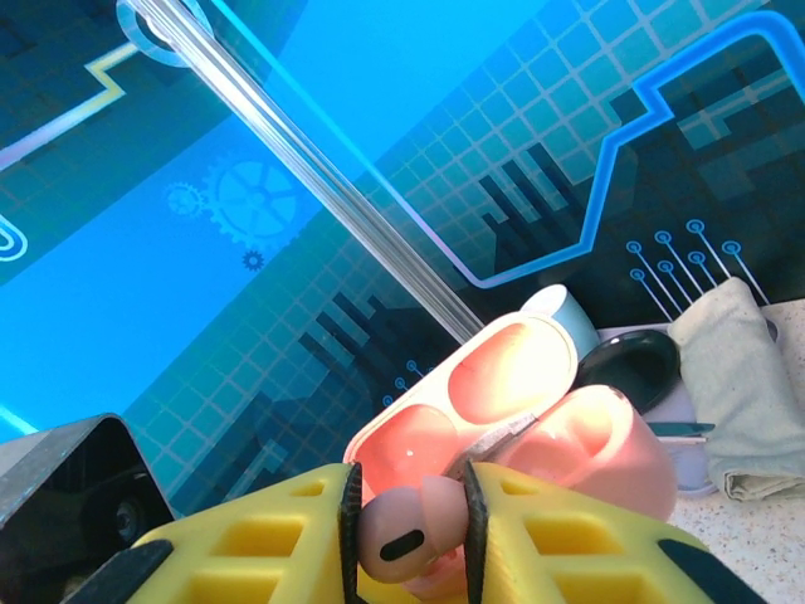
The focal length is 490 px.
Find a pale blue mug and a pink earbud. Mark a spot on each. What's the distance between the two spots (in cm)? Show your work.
Pale blue mug: at (555, 302), depth ≈ 68.9 cm
Pink earbud: at (409, 525), depth ≈ 7.8 cm
Difference across the image ≈ 21.4 cm
Depth difference = 68.9 - 7.8 = 61.1 cm
Straight-line distance = √(difference across the image² + depth difference²) = √(21.4² + 61.1²) = 64.7 cm
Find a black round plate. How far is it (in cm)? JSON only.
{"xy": [635, 361], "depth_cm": 61.2}
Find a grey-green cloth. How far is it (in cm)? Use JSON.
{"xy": [736, 380], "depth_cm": 46.9}
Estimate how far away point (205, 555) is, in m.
0.060
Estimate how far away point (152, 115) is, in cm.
68.2
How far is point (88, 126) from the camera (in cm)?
63.6
